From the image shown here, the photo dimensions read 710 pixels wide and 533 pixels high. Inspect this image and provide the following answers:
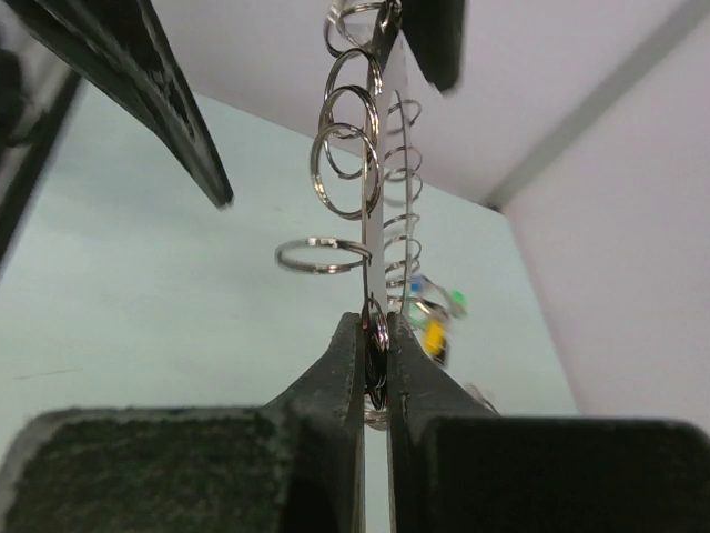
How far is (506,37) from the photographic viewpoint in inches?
27.14

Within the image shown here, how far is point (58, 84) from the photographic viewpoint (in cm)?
54.5

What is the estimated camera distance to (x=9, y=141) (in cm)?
45.9

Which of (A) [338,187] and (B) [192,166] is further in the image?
(A) [338,187]

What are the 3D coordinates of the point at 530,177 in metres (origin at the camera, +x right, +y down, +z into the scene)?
(0.331, -0.168, 0.879)

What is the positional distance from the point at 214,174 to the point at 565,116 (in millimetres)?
816

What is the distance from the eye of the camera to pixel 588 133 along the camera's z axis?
2.587 ft

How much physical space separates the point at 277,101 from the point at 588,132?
1.703 feet

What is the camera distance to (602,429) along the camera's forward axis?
3.3 cm

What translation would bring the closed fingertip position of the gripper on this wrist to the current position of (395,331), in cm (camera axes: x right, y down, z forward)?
(0.3, -0.1, -2.6)

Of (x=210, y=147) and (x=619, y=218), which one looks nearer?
(x=210, y=147)

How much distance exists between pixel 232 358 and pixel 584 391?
0.51m

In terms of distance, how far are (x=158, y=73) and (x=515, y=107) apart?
2.539ft

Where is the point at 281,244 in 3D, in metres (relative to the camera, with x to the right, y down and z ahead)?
(-0.085, -0.025, 0.562)

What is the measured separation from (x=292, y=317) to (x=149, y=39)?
1.388 feet

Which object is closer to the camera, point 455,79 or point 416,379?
point 416,379

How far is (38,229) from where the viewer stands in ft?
1.44

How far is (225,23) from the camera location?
654 millimetres

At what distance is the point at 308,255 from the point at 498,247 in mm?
389

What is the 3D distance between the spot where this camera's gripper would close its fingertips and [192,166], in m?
0.07

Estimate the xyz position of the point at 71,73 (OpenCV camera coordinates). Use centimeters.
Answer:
(-32.9, -22.4, 56.9)

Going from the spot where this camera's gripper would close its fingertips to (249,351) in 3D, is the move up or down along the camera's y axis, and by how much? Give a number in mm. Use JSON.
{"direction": "down", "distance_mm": 65}

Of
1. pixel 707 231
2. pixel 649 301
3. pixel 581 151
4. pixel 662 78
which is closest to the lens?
pixel 707 231

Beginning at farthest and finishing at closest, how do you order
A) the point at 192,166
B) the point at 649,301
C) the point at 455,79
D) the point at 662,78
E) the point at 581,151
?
the point at 581,151, the point at 662,78, the point at 649,301, the point at 455,79, the point at 192,166

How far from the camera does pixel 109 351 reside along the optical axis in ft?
1.34

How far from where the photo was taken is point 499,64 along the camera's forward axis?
0.72 meters

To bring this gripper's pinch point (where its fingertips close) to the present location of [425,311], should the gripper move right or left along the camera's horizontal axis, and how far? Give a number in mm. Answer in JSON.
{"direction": "right", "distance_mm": 85}
